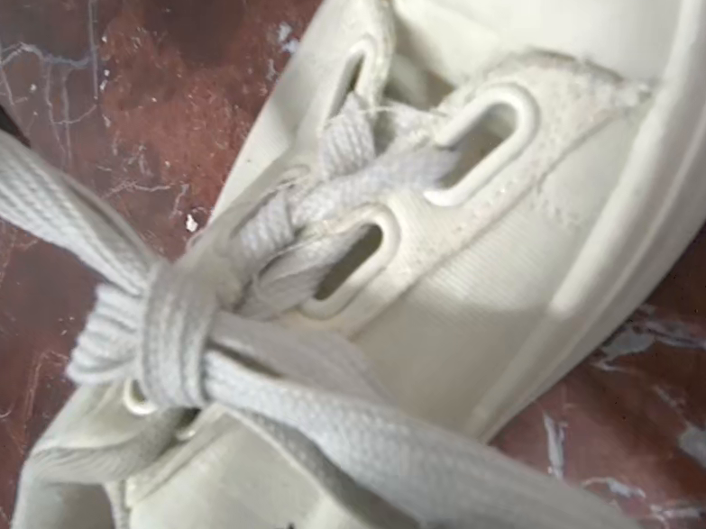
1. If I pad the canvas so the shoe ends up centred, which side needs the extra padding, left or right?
right
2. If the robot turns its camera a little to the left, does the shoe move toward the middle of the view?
no
